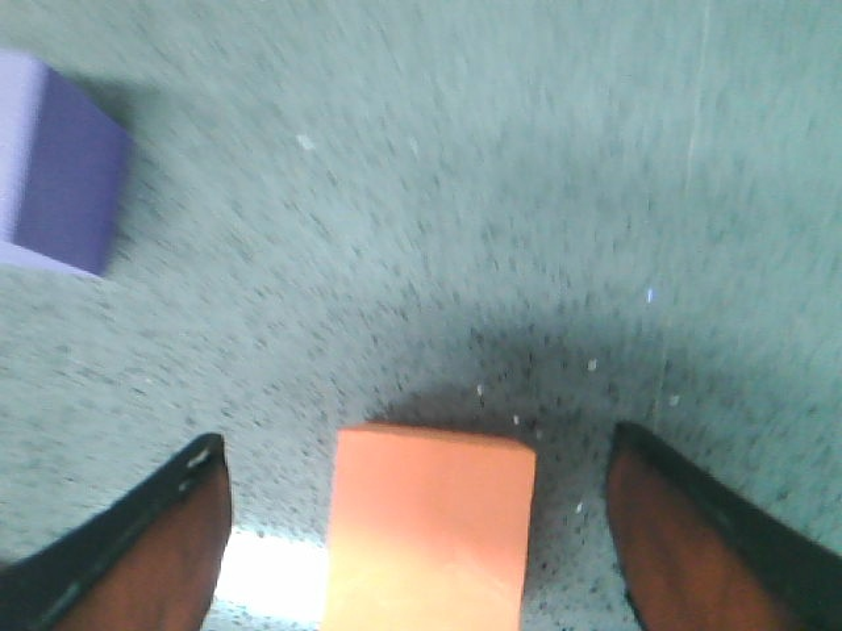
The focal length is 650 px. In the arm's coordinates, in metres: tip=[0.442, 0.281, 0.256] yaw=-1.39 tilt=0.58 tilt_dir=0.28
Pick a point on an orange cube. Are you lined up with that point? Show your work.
Orange cube: at (428, 535)
Going straight down, the gripper lands at: (448, 466)
Offset right in the image: about -0.006 m
Offset up in the image: about -0.018 m
Image right, in the arm's axes = (cos(yaw), sin(yaw)) = (cos(-1.39), sin(-1.39)) = (0.180, -0.984)
Image up, in the arm's axes = (-sin(yaw), cos(yaw)) = (0.984, 0.180)
Move = offset right * image right + offset up * image up = -0.006 * (0.180, -0.984) + (-0.018) * (0.984, 0.180) = (-0.019, 0.003) m
Target = tip + move = (0.442, 0.281) + (-0.019, 0.003) = (0.423, 0.284) m
Distance to move = sqrt((-0.019)^2 + 0.003^2) = 0.019 m
Lined up (within 0.02 m)? 0.019 < 0.02, so yes
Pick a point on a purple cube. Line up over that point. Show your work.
Purple cube: at (62, 150)
Going straight down, the gripper lands at: (448, 466)
Offset right in the image: about -0.126 m
Offset up in the image: about 0.104 m
Image right, in the arm's axes = (cos(yaw), sin(yaw)) = (cos(-1.39), sin(-1.39)) = (0.180, -0.984)
Image up, in the arm's axes = (-sin(yaw), cos(yaw)) = (0.984, 0.180)
Move = offset right * image right + offset up * image up = -0.126 * (0.180, -0.984) + 0.104 * (0.984, 0.180) = (0.080, 0.143) m
Target = tip + move = (0.442, 0.281) + (0.080, 0.143) = (0.522, 0.424) m
Distance to move = sqrt(0.080^2 + 0.143^2) = 0.164 m
Lined up before moving (within 0.02 m)? 0.164 >= 0.02, so no
